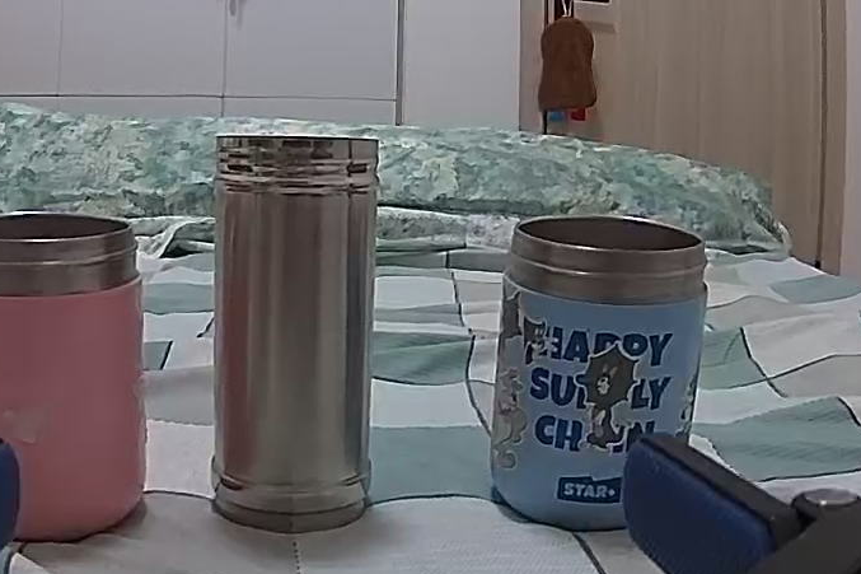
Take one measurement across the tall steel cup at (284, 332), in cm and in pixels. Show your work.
Real size ≈ 5.8 cm
Edges: (214, 331), (371, 335)
Apparent size = √((371 − 214)² + (335 − 331)²) = 157 px
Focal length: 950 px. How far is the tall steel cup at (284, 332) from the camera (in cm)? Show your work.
Distance from the camera = focal length × real size / apparent size = 950 × 5.8 / 157 = 35.1 cm
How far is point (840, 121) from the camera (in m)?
2.277
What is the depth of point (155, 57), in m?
2.310
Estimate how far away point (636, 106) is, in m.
2.290
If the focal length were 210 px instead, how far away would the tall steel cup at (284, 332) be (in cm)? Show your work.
Distance from the camera = focal length × real size / apparent size = 210 × 5.8 / 157 = 7.8 cm
